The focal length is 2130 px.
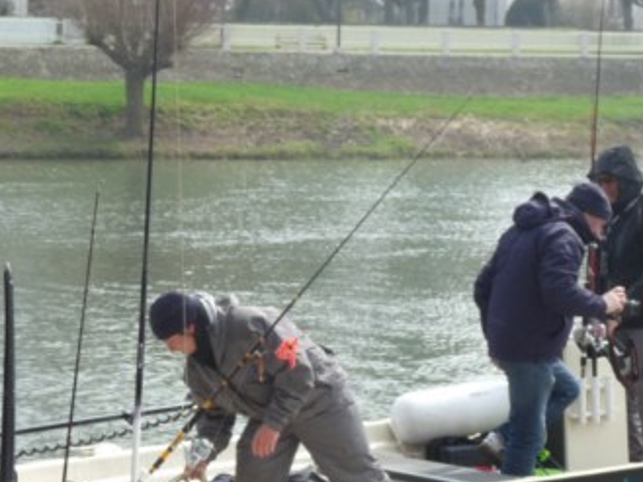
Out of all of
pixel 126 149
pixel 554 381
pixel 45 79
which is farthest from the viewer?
pixel 45 79

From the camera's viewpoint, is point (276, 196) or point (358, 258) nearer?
point (358, 258)

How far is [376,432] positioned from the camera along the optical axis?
10.6 meters

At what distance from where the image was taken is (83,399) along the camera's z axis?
14801mm

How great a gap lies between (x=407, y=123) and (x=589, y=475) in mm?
33727

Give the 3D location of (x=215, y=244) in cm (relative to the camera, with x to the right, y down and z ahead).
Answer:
(-127, 5, 2571)

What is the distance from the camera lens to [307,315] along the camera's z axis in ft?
64.5

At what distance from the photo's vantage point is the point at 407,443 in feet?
34.5

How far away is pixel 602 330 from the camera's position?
1027cm

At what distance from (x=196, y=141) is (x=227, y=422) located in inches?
1243

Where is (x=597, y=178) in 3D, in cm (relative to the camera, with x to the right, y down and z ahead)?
(135, -31, 1039)

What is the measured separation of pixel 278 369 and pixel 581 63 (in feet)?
146

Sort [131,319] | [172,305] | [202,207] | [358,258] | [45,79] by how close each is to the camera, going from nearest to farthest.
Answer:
1. [172,305]
2. [131,319]
3. [358,258]
4. [202,207]
5. [45,79]

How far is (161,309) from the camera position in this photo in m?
8.33

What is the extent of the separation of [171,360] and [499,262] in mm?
7225

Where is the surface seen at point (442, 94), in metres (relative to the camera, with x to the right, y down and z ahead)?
(2.80, -3.38, 49.17)

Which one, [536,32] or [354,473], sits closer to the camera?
[354,473]

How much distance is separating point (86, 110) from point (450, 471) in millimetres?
32606

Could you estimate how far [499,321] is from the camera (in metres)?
9.77

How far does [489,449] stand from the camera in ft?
34.1

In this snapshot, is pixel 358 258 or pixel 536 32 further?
pixel 536 32

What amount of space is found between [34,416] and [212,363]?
5799mm

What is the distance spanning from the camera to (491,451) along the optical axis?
10405 millimetres
